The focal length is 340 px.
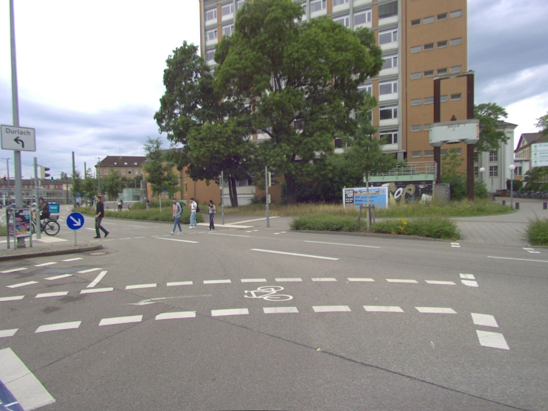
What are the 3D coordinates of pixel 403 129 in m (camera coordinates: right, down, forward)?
(18.62, -10.64, 50.54)

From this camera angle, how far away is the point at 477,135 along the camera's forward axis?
92.6 feet

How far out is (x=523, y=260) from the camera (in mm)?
9437

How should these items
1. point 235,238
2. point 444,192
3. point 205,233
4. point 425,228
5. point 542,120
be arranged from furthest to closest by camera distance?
point 542,120 → point 444,192 → point 205,233 → point 235,238 → point 425,228

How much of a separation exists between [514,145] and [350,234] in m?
83.8

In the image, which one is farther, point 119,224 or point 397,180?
point 119,224

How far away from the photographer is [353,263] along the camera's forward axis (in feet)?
29.0

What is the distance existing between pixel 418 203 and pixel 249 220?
1190 centimetres

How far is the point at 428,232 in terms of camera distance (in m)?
13.9

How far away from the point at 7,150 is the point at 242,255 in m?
8.02

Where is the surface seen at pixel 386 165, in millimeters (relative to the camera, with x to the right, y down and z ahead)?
(5049, -1771, 15730)

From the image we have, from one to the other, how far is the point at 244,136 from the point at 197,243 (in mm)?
17476

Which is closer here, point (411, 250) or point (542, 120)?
point (411, 250)

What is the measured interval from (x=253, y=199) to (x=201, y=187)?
10109mm

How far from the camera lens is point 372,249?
11.7 meters

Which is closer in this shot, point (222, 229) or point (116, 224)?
point (222, 229)

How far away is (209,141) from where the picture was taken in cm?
2773

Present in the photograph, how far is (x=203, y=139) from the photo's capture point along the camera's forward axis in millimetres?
28356

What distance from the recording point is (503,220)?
65.5 feet

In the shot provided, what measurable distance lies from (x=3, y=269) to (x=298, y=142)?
2397 cm

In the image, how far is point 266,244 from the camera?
13.2 meters

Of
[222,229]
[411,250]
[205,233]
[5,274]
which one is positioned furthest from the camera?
[222,229]

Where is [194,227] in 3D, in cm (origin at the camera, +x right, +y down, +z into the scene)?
(-485, 133, 2041)
